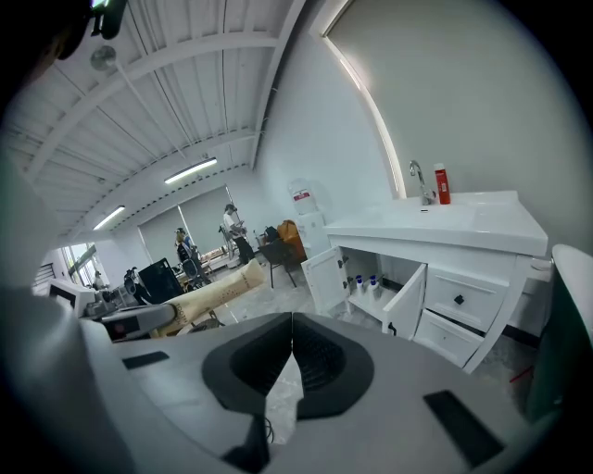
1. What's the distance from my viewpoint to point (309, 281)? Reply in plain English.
0.9 m, roughly.
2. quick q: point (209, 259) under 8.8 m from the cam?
yes
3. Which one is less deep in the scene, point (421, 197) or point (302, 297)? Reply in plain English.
Point (421, 197) is closer.
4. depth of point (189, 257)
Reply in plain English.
About 2.8 m from the camera.
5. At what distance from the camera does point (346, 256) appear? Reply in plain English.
Approximately 1.0 m.
